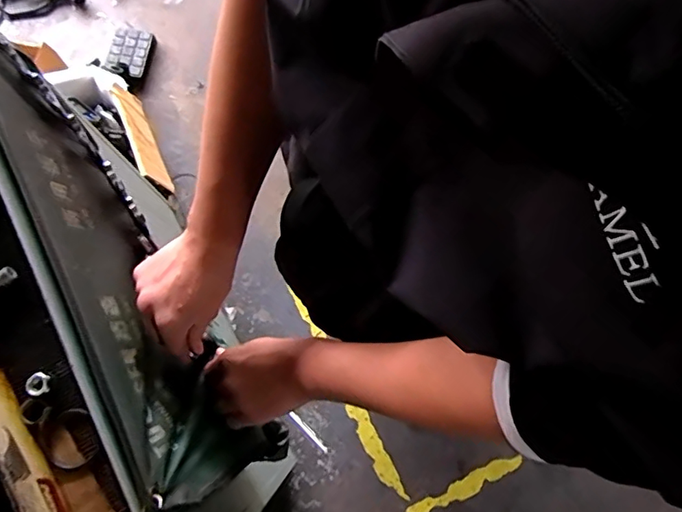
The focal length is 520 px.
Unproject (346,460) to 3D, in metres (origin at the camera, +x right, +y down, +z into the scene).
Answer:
(0.015, 0.521, 1.328)

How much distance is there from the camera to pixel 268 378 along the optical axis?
509 millimetres

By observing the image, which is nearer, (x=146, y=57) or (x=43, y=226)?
(x=43, y=226)

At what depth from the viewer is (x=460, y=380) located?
366mm

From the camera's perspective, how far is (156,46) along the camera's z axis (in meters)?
1.620

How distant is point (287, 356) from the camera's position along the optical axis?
50.8cm

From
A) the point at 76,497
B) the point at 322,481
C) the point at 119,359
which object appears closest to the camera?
the point at 76,497

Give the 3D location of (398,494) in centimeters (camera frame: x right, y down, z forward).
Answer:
(14.6, 59.9, 130.8)

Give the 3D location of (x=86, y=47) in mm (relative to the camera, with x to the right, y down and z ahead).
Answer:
(-803, -658, 1645)

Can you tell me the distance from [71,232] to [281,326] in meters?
0.978

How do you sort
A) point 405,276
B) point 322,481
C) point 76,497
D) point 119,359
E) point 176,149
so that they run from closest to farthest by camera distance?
point 405,276, point 76,497, point 119,359, point 322,481, point 176,149

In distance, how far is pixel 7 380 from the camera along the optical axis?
0.415 meters

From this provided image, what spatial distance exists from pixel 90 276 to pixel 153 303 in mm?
72

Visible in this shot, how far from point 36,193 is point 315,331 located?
998 mm

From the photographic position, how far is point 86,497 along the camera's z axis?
1.314 feet

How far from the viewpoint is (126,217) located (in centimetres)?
59.4

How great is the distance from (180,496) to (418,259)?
297 millimetres

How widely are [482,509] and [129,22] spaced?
5.674 ft

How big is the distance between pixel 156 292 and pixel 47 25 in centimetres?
162.7

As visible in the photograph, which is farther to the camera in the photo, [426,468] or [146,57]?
[146,57]

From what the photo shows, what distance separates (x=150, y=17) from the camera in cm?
164.6

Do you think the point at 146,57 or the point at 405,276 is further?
the point at 146,57

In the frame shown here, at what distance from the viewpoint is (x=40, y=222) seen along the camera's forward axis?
467 millimetres
